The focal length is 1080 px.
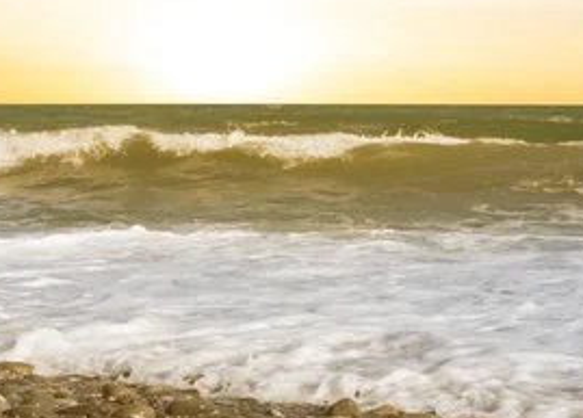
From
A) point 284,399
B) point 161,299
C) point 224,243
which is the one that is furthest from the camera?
point 224,243

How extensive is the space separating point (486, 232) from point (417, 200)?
4.14m

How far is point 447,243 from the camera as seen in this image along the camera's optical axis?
476 inches

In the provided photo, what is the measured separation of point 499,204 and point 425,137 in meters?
14.6

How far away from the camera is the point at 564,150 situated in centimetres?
2556

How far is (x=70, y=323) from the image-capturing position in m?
7.47

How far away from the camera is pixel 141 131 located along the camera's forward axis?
89.4 ft

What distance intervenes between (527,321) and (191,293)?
261 centimetres

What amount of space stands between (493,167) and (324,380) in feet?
54.8

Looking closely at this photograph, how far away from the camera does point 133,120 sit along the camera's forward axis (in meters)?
48.4

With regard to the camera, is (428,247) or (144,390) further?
(428,247)

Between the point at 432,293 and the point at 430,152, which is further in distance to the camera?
the point at 430,152

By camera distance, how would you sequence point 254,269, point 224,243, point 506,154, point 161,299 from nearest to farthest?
point 161,299 < point 254,269 < point 224,243 < point 506,154

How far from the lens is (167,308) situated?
804 centimetres

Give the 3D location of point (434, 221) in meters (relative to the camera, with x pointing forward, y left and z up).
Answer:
(14.40, -1.87, -0.16)

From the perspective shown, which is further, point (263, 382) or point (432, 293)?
point (432, 293)

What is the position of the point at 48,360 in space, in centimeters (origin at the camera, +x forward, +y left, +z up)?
(658, 148, -92)

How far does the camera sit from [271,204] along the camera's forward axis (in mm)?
16606

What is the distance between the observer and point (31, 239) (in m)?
12.1

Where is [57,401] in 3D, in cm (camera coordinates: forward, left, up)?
(556, 120, -99)

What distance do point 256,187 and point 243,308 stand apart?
38.7 feet

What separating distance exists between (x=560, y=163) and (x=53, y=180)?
10.4 m

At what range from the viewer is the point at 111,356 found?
665 cm
